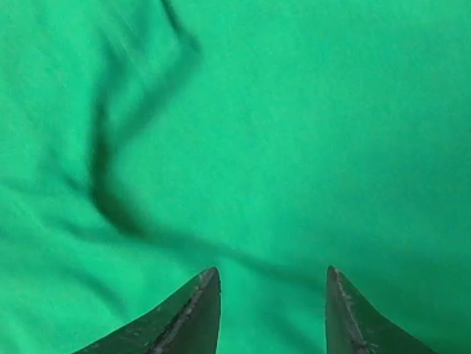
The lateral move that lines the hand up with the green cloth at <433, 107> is 5.8 centimeters right.
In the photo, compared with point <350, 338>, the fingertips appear higher.
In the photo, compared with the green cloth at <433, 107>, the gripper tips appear lower.
